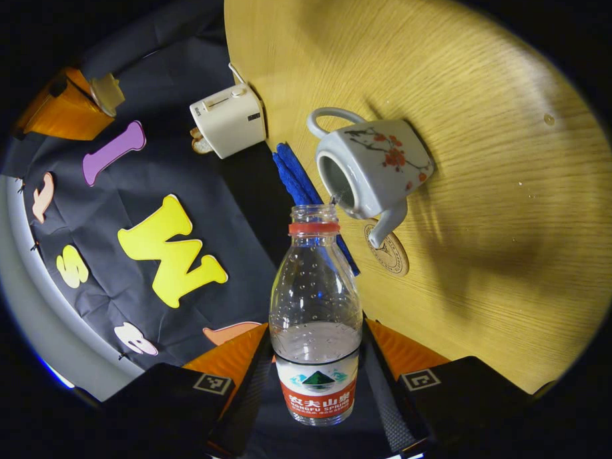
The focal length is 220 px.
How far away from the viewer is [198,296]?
54.6 cm

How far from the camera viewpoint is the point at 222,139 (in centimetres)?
39.1

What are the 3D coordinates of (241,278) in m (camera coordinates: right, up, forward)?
(-0.180, -0.152, 0.555)

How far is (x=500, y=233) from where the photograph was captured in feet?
0.25

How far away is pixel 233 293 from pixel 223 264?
0.10m

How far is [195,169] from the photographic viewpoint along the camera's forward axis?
0.51 metres

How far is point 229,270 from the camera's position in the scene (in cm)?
55.0

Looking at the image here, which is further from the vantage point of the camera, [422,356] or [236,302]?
[236,302]

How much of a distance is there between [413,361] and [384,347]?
0.02m

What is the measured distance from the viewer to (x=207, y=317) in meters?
0.55

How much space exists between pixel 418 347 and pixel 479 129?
12.3cm

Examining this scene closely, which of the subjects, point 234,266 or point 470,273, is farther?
point 234,266

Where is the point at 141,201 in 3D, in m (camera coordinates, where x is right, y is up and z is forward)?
(-0.488, 0.099, 0.490)

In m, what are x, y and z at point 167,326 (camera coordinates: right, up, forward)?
(-0.473, -0.363, 0.538)

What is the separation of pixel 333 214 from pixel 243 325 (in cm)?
59.9

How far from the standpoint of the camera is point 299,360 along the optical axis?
90 mm

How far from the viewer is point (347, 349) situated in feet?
0.31

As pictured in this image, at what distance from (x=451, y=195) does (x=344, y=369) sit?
0.13 meters

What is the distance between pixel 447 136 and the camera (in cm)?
8.0

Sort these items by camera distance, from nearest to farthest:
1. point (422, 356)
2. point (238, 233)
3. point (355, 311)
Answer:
point (422, 356)
point (355, 311)
point (238, 233)

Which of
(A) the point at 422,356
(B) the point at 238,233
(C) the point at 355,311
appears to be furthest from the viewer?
(B) the point at 238,233

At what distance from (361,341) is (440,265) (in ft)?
0.32

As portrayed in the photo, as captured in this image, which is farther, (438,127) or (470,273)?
(470,273)
